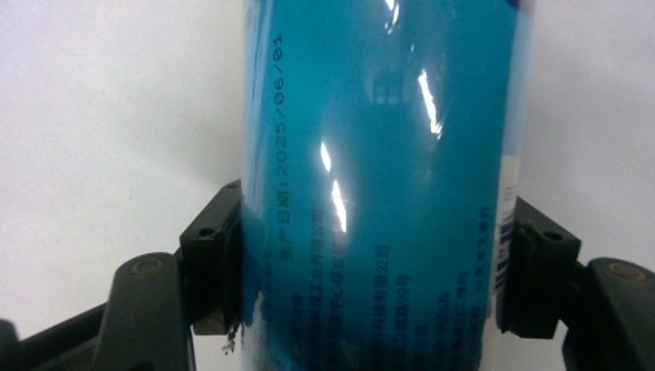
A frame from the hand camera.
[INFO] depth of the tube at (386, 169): 0.052 metres.
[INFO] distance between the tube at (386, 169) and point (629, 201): 0.110 metres.
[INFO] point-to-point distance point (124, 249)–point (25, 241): 0.037 metres.
